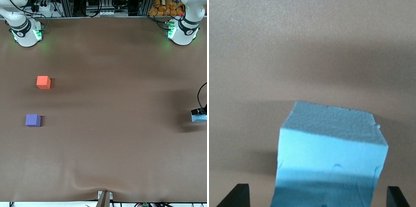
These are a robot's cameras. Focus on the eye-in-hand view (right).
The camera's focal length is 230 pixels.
nearer item, the surface at 268,165 vs the small sky-blue matte foam cube at 328,166: the small sky-blue matte foam cube at 328,166
the surface at 367,105 compared to the surface at 400,204, nearer: the surface at 400,204
the surface at 302,101 distance from viewpoint: 178 millimetres
estimated depth of the surface at 379,57: 165 millimetres
